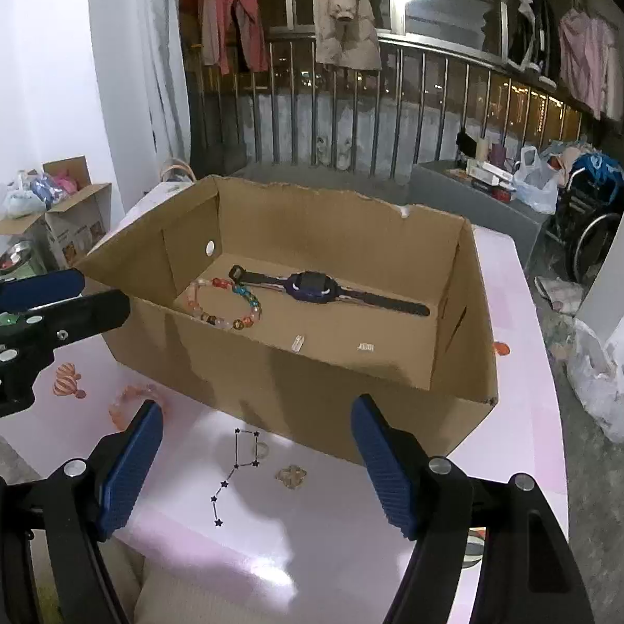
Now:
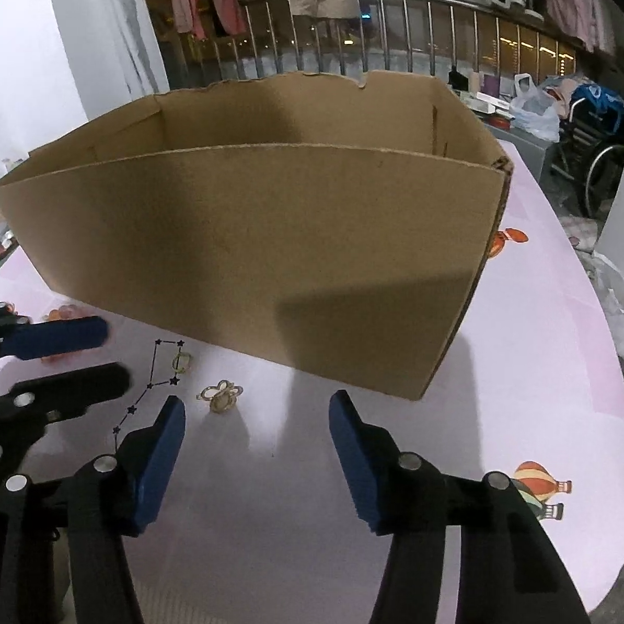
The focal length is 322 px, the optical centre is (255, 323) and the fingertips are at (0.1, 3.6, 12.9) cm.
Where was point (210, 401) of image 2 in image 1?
[285, 480]
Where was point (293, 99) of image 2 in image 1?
[345, 217]
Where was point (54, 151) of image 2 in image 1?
[130, 236]
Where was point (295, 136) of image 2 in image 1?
[342, 251]
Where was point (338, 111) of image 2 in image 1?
[379, 234]
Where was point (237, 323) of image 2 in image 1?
[299, 423]
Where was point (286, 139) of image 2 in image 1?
[336, 253]
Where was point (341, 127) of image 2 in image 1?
[381, 249]
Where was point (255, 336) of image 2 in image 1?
[314, 434]
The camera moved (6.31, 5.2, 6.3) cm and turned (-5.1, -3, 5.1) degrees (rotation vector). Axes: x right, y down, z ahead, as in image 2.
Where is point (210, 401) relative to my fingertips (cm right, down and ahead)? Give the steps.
Same point in image 1: (285, 480)
Lens distortion: noticeable, but triangulation still works here
With the camera's turn undone = (285, 480) rotated by (5.1, 3, -5.1) degrees = (313, 443)
Parallax in x = 313 - 210 = 103 px
Pixels from centre = 313 - 255 = 58 px
Depth = (focal length × move right - pixels from centre × move ahead) / parallax = (322 × 6.31 - 58 × 6.3) / 103 = (2031.82 - 365.4) / 103 = 1666.42 / 103 = 16.2 cm
Right of the camera = (x - centre x) × depth / focal length = (210 - 255) × 16.2 / 322 = -2.3 cm
Down from the camera = (y - centre y) × depth / focal length = (401 - 323) × 16.2 / 322 = 3.9 cm
From the fingertips = (right, down, depth) - fingertips = (-2.3, 3.9, 16.2) - (0.1, 3.6, 12.9) = (-2.4, 0.3, 3.3) cm
Is that point where the fingertips would close? no
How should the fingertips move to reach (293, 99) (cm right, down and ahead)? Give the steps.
Same point in image 1: (345, 217)
Lens distortion: too large to triangulate
Depth by eye ≈ 23.1 cm
Right of the camera ≈ 3.3 cm
Down from the camera ≈ -19.7 cm
From the fingertips = (right, down, depth) - fingertips = (3.3, -19.7, 23.1) - (0.1, 3.6, 12.9) = (3.2, -23.3, 10.2) cm
Is that point where the fingertips would close? no
